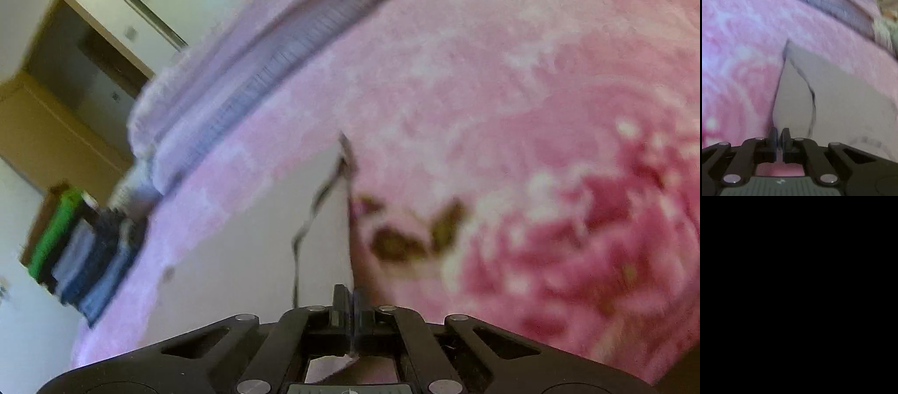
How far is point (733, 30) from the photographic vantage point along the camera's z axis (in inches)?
10.85

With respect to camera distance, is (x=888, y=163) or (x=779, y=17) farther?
(x=779, y=17)

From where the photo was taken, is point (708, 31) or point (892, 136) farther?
point (892, 136)

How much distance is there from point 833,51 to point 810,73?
0.662 ft

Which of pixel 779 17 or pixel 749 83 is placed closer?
pixel 749 83

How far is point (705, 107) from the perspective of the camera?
6.16 inches

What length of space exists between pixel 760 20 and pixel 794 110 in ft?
0.828

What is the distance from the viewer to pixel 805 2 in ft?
2.161

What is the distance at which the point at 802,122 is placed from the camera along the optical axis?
0.218 m

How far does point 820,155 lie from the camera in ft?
0.276

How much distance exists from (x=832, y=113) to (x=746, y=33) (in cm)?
21.5

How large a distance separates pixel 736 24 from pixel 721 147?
0.945ft

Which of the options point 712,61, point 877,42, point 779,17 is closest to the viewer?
point 712,61

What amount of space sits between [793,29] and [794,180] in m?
0.412

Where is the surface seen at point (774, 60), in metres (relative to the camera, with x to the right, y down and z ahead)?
(-0.044, -0.066, 0.281)

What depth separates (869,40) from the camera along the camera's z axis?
870 mm

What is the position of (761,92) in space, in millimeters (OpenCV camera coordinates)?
(-51, -7, 216)

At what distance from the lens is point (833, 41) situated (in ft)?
1.706

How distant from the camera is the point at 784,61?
11.54 inches

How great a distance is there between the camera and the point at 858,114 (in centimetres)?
30.1

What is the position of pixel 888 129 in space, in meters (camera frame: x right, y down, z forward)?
(0.204, 0.073, 0.336)

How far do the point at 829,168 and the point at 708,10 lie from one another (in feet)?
1.190

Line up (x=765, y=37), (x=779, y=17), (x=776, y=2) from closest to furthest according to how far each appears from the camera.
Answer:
(x=765, y=37) → (x=779, y=17) → (x=776, y=2)
